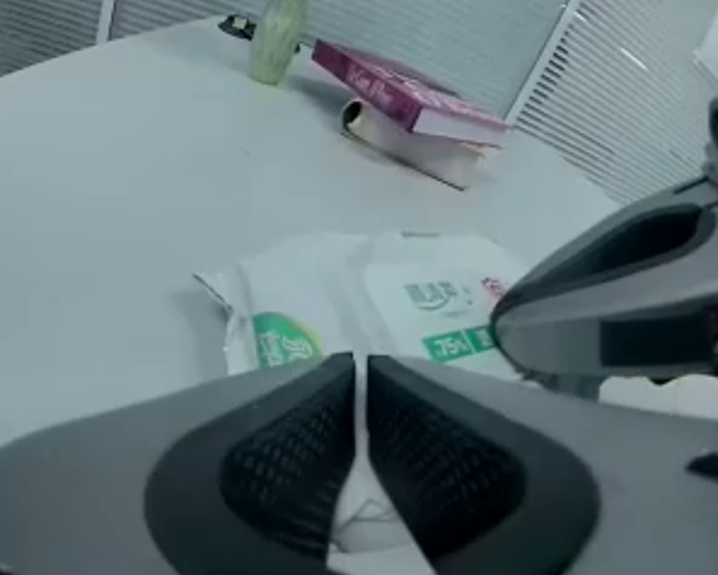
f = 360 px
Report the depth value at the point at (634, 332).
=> 9.7 centimetres
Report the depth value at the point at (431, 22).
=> 70.6 centimetres
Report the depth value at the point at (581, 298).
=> 11.4 centimetres
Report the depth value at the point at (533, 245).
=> 35.3 centimetres
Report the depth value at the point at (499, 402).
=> 8.5 centimetres
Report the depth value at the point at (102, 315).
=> 13.2 centimetres
